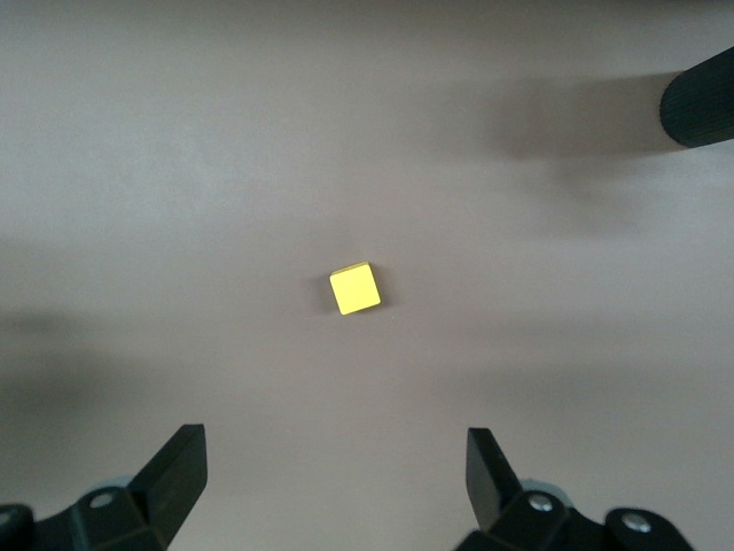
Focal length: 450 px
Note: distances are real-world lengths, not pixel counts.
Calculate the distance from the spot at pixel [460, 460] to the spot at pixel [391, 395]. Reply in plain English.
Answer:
Best guess: 5.2 inches.
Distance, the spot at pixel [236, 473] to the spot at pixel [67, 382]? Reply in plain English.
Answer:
Roughly 10.2 inches.
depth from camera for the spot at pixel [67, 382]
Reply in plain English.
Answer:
23.2 inches or so.
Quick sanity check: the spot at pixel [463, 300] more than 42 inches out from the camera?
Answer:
No.
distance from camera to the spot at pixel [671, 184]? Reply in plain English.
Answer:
22.1 inches.
